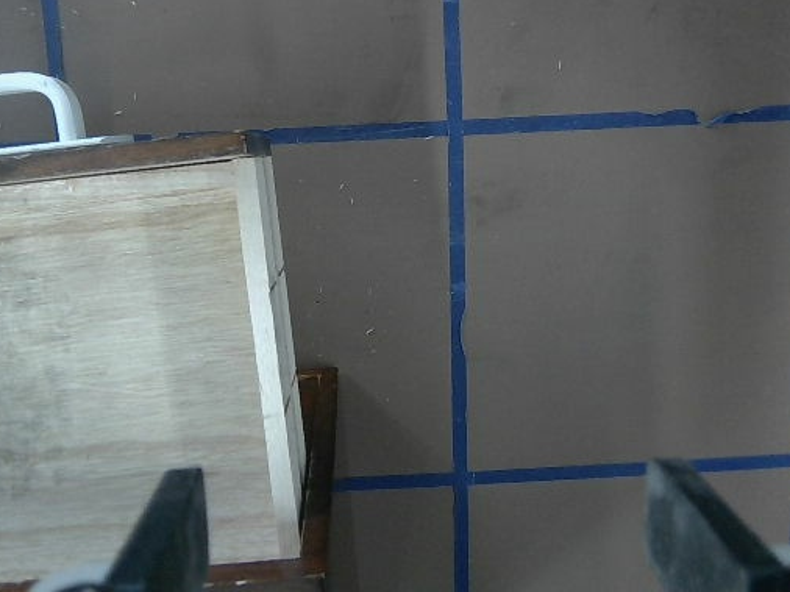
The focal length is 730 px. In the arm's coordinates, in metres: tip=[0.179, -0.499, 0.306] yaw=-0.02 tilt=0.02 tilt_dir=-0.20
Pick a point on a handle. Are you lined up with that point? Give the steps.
Handle: pixel (17, 83)
Where the gripper would land: (379, 257)
Gap right in the image ≈ -0.152 m
Gap up in the image ≈ 0.103 m
Image right, in the arm's axes = (cos(yaw), sin(yaw)) = (cos(-0.02), sin(-0.02)) = (1.000, -0.020)
Image up, in the arm's axes = (-sin(yaw), cos(yaw)) = (0.020, 1.000)
Move = gap right × image right + gap up × image up = -0.152 × (1.000, -0.020) + 0.103 × (0.020, 1.000) = (-0.150, 0.106) m
Target = tip + move = (0.179, -0.499) + (-0.150, 0.106) = (0.029, -0.393) m
Length of the move = √((-0.150)² + 0.106²) = 0.184 m
Lined up (within 0.02 m)? 0.184 ≥ 0.02, so no
